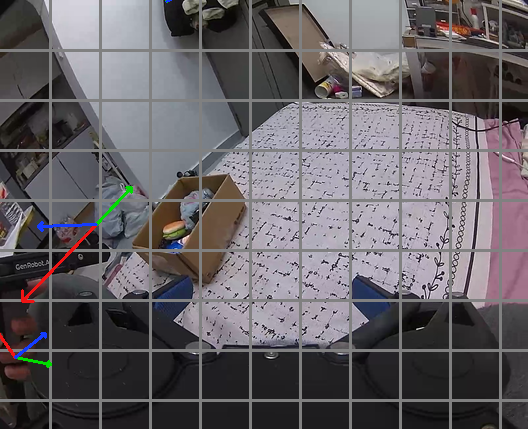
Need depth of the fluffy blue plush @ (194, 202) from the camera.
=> roughly 484 mm
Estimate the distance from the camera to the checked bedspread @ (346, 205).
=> roughly 421 mm
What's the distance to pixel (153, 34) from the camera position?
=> roughly 1083 mm
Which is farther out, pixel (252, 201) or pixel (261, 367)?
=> pixel (252, 201)
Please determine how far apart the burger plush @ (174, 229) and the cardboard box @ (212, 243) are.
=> roughly 107 mm
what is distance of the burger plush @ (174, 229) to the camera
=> roughly 469 mm
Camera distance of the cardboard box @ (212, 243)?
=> roughly 417 mm
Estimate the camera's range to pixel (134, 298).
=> roughly 79 mm
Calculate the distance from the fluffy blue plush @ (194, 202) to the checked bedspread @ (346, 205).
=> roughly 294 mm
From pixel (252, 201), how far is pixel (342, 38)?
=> roughly 1003 mm
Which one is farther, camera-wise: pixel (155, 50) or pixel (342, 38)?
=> pixel (155, 50)
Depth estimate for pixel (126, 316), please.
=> roughly 74 mm
